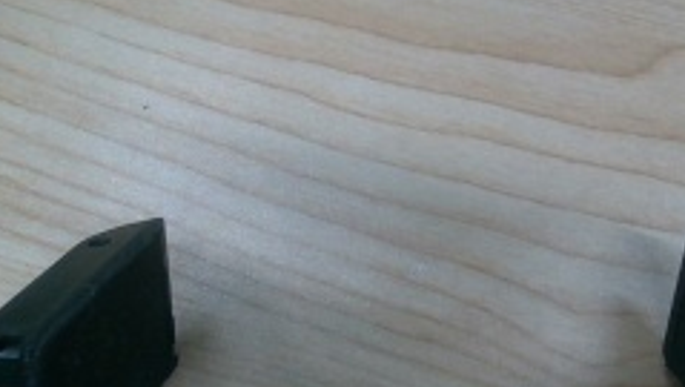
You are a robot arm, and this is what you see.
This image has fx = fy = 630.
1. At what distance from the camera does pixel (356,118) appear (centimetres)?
The camera is 12.4 centimetres from pixel (356,118).
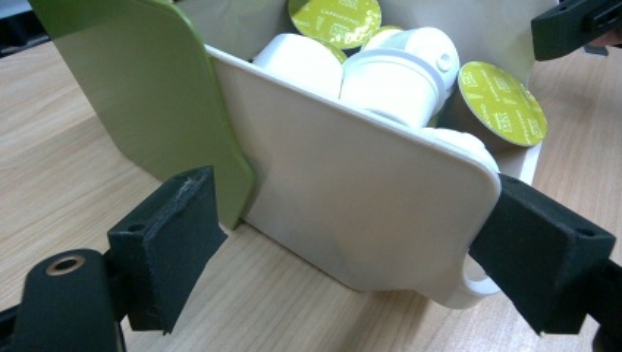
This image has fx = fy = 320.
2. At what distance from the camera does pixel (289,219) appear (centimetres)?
The camera is 15.3 centimetres from pixel (289,219).
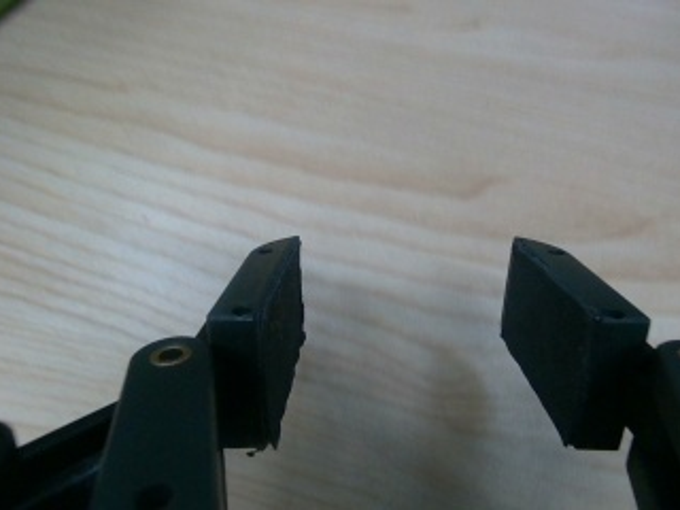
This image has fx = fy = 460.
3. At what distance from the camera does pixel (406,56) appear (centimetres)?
The camera is 18.8 centimetres from pixel (406,56).
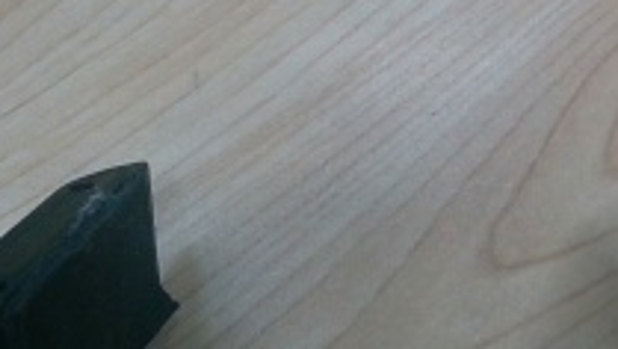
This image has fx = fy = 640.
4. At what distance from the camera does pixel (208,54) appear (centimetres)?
The camera is 12.5 centimetres from pixel (208,54).
